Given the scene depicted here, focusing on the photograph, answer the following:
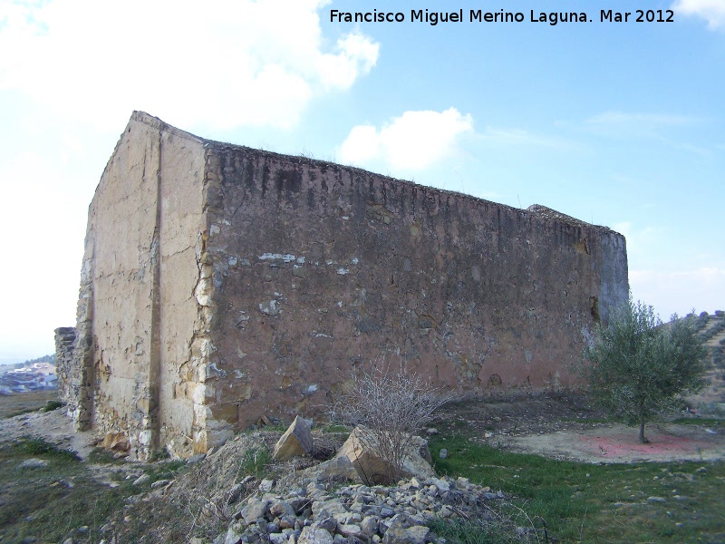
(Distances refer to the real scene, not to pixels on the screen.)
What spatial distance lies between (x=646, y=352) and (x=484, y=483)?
4.28 metres

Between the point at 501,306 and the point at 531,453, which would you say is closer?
the point at 531,453

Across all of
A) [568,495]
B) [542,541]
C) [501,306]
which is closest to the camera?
[542,541]

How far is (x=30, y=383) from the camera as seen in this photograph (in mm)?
28688

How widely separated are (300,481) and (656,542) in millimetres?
2973

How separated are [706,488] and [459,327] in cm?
534

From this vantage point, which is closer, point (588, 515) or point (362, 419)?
point (588, 515)

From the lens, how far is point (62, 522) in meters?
5.82

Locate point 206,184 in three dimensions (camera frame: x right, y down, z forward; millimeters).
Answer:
(-2155, -1206, 7605)

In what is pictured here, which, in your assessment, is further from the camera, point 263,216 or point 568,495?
point 263,216

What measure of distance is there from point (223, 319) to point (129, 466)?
2.62 meters

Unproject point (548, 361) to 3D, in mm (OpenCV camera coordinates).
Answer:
(4135, 1982, 12250)

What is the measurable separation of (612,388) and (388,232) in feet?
14.8

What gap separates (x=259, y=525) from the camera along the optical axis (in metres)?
4.22

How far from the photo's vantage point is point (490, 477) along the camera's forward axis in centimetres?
620

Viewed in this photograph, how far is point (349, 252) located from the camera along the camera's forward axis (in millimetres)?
8914

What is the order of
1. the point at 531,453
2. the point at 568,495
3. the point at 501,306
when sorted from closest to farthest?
the point at 568,495 → the point at 531,453 → the point at 501,306

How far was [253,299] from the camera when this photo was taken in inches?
307

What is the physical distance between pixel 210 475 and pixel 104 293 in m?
5.84

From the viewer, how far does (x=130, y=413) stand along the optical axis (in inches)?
356

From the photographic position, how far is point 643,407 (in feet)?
28.3

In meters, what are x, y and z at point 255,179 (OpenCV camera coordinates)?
(-1.55, -1.33, 7.99)

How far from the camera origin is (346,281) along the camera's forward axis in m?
8.81
